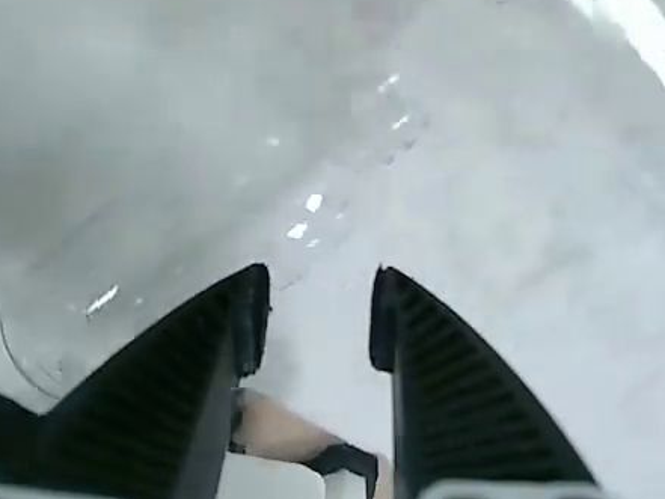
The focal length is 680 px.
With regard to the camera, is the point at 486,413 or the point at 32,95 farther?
the point at 32,95

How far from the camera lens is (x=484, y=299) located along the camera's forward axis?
187 mm

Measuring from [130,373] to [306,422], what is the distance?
4.55 inches

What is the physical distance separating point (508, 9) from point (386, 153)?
0.139 feet

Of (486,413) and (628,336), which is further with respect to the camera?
(628,336)

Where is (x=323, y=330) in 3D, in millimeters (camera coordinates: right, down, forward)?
(-3, 23, 195)

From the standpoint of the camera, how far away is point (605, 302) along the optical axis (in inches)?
7.35

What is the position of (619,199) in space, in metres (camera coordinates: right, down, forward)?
(0.071, -0.012, 0.171)

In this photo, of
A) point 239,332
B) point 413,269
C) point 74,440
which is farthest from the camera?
point 413,269

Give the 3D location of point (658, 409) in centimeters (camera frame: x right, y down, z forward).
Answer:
(9.6, 4.7, 20.7)

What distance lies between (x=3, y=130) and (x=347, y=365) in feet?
0.367

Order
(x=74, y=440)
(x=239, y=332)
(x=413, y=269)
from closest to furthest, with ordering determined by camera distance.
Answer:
(x=74, y=440), (x=239, y=332), (x=413, y=269)

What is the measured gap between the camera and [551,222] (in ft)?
0.570

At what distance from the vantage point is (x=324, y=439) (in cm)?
21.6

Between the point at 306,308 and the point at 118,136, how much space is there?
68mm

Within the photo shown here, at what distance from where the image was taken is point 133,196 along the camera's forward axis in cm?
17.3

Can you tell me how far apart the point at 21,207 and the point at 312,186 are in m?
0.076

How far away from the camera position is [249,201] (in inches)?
6.83

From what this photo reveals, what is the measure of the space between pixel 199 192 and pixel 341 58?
0.050 meters

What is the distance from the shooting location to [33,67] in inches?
6.15

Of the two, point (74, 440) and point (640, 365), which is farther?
point (640, 365)

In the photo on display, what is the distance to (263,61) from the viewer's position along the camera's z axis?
0.508 feet

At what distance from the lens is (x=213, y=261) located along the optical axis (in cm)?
18.3
